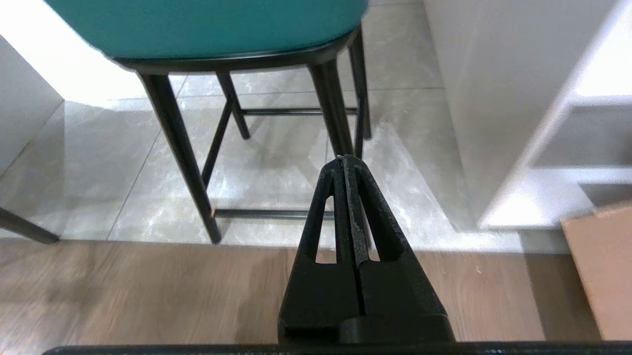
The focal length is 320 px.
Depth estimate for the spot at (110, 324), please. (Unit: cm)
76.2 centimeters
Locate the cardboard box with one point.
(600, 266)
